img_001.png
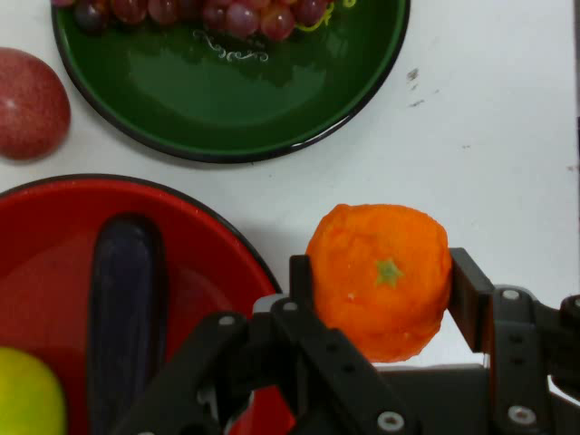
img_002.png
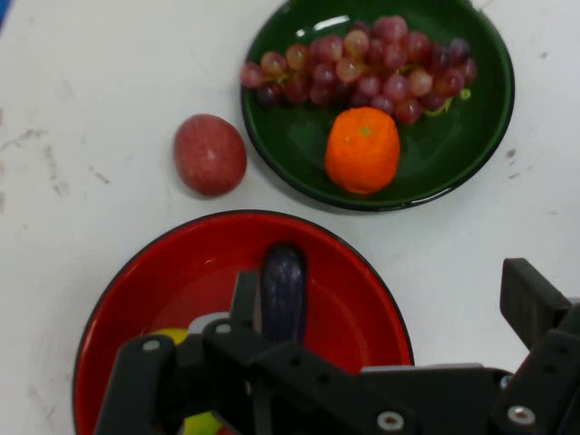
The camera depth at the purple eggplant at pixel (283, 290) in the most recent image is 392 mm.
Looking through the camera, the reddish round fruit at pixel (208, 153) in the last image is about 417 mm away.
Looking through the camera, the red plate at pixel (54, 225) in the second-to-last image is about 327 mm away.
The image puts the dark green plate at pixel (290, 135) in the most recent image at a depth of 470 mm.
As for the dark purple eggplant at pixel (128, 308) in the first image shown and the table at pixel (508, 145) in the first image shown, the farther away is the table.
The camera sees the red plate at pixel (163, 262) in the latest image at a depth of 426 mm.
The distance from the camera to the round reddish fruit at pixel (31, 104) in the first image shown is 308 mm.
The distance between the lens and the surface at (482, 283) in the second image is 428 mm.
